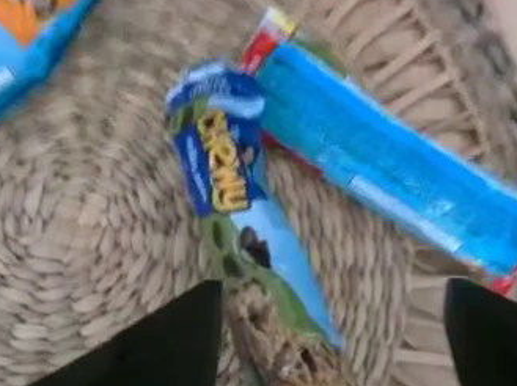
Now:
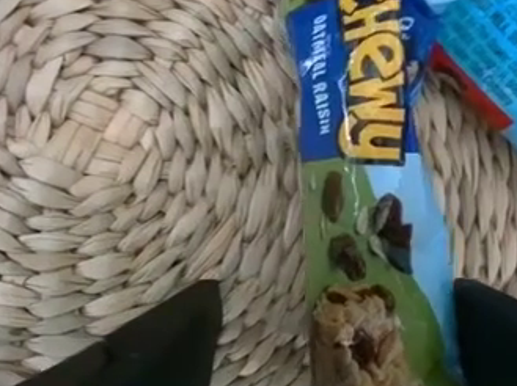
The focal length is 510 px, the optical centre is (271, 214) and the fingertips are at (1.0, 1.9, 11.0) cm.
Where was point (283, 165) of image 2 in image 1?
[191, 220]
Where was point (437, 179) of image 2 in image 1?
[292, 210]
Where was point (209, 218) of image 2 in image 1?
[150, 262]
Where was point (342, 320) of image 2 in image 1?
[240, 304]
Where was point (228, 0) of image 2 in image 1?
[140, 128]
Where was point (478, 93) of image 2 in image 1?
[297, 156]
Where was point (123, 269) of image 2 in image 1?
[100, 303]
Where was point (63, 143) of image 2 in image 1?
[52, 232]
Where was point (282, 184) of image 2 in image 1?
[192, 232]
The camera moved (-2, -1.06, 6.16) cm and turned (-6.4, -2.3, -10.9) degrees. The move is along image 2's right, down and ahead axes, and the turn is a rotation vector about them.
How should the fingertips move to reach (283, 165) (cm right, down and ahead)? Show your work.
In image 1: (191, 220)
Lens distortion: small
Corrected for the turn = (191, 220) rotated by (6.4, 2.3, 10.9) degrees = (217, 150)
Parallax in x = 217 - 283 = -66 px
Pixels from centre = 217 - 271 = -54 px
Depth = (focal length · move right - pixels from centre · move ahead) / parallax = (510 · (-2) - (-54) · 6.16) / (-66) = (-1020 - (-332.64)) / (-66) = -687.36 / (-66) = 10.4 cm
Right of the camera = (x - centre x) · depth / focal length = (283 - 271) · 10.4 / 510 = 0.2 cm
Down from the camera = (y - centre y) · depth / focal length = (165 - 214) · 10.4 / 510 = -1.0 cm
From the fingertips = (right, down, depth) - fingertips = (0.2, -1.0, 10.4) - (1.0, 1.9, 11.0) = (-0.8, -2.9, -0.6) cm
If I closed now, would that point be between the fingertips? no
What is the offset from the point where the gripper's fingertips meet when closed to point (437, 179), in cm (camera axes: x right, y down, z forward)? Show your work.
In image 1: (292, 210)
Lens distortion: small
Corrected for the turn = (292, 210) rotated by (6.4, 2.3, 10.9) degrees = (318, 159)
Parallax in x = 318 - 437 = -119 px
Pixels from centre = 318 - 271 = 47 px
Depth = (focal length · move right - pixels from centre · move ahead) / parallax = (510 · (-2) - 47 · 6.16) / (-119) = (-1020 - 289.52) / (-119) = -1309.52 / (-119) = 11.0 cm
Right of the camera = (x - centre x) · depth / focal length = (437 - 271) · 11.0 / 510 = 3.6 cm
Down from the camera = (y - centre y) · depth / focal length = (179 - 214) · 11.0 / 510 = -0.8 cm
From the fingertips = (right, down, depth) - fingertips = (3.6, -0.8, 11.0) - (1.0, 1.9, 11.0) = (2.6, -2.7, 0.0) cm
If I closed now, would that point be between the fingertips? no
